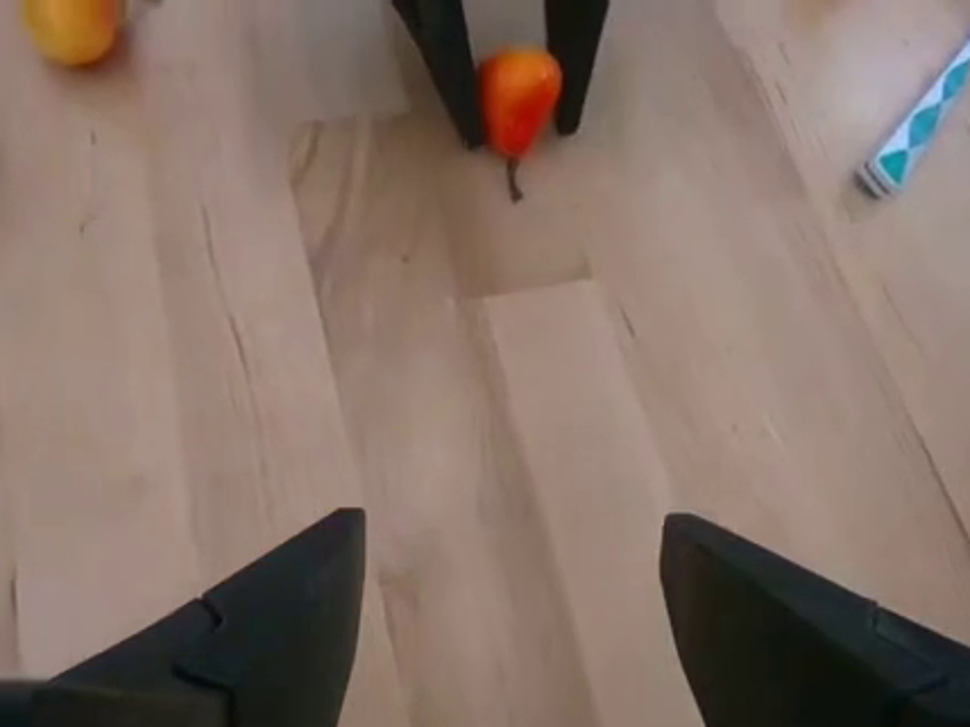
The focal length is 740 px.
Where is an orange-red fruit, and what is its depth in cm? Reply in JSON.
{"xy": [522, 78], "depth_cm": 24.1}
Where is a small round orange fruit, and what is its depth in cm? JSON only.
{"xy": [73, 44], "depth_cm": 23.9}
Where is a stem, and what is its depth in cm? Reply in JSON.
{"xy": [513, 161], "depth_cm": 25.8}
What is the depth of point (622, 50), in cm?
28.5
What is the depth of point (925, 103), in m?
0.284
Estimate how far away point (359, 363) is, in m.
0.223
